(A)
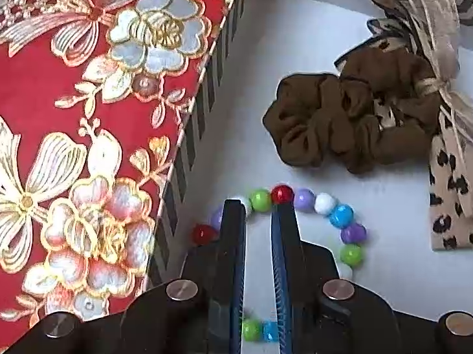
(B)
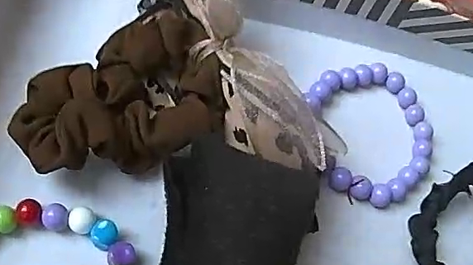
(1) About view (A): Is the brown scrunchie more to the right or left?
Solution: Right.
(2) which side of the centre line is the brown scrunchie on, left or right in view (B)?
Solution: Left.
